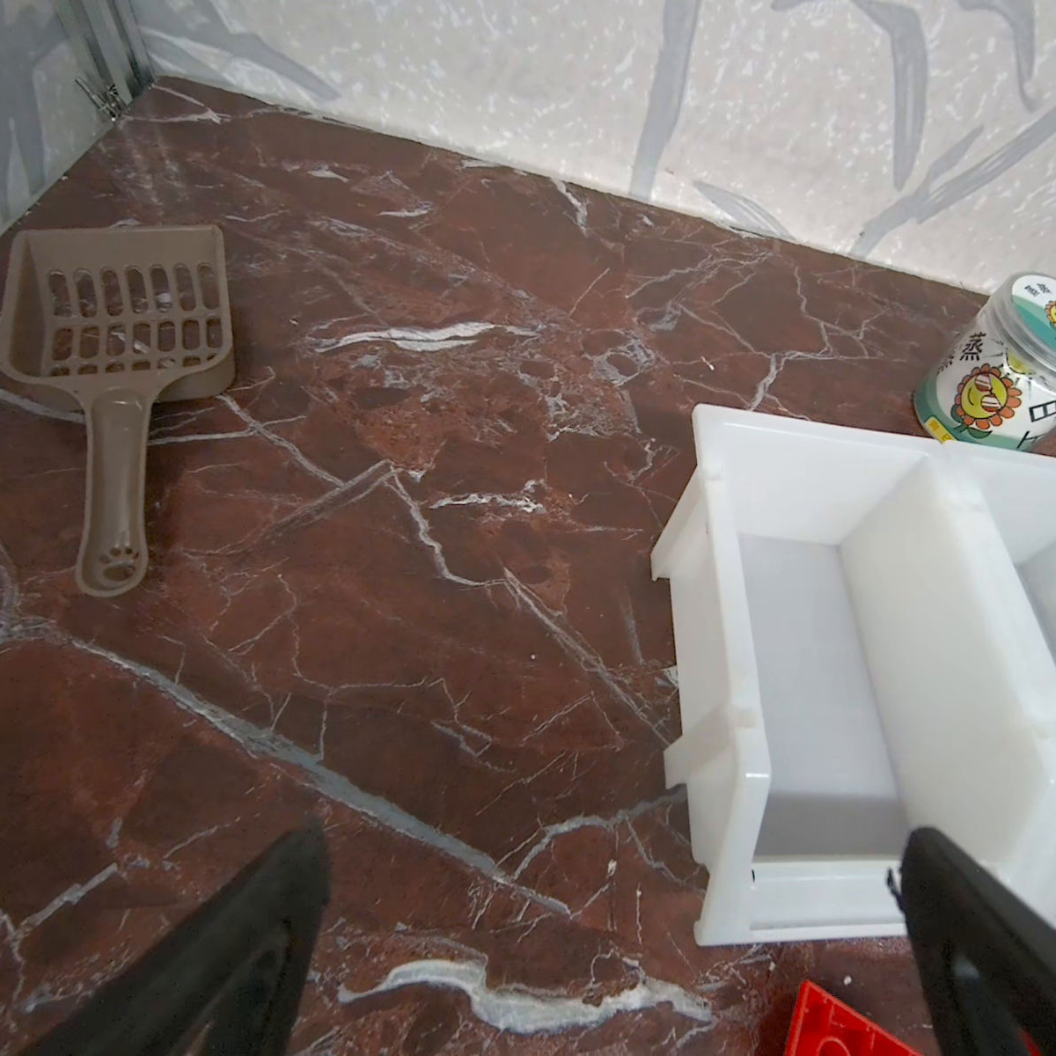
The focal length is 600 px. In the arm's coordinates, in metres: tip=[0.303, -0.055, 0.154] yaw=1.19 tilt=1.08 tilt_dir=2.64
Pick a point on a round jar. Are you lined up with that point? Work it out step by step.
Round jar: pixel (1045, 349)
Where the gripper would land, going straight down: (510, 922)
Offset right in the picture ~ 0.263 m
Offset up in the picture ~ 0.248 m
Picture right, in the arm's axes = (cos(yaw), sin(yaw)) = (cos(1.19), sin(1.19)) = (0.372, 0.928)
Picture up, in the arm's axes = (-sin(yaw), cos(yaw)) = (-0.928, 0.372)
Move = offset right * picture right + offset up * picture up = 0.263 * (0.372, 0.928) + 0.248 * (-0.928, 0.372) = (-0.132, 0.336) m
Target = tip + move = (0.303, -0.055) + (-0.132, 0.336) = (0.171, 0.281) m
Distance to move = sqrt((-0.132)**2 + 0.336**2) = 0.361 m
Lined up (within 0.02 m)? 0.361 >= 0.02, so no
